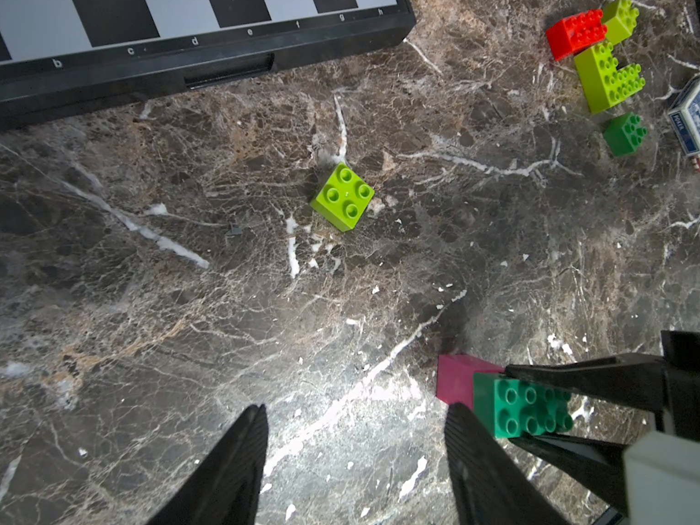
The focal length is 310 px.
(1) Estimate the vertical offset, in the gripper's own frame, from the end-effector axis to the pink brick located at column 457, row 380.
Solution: It's 0.099 meters down.
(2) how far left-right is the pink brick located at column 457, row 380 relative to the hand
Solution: Maybe 0.078 meters right.
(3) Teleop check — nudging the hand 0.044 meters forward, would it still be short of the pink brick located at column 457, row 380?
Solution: Yes
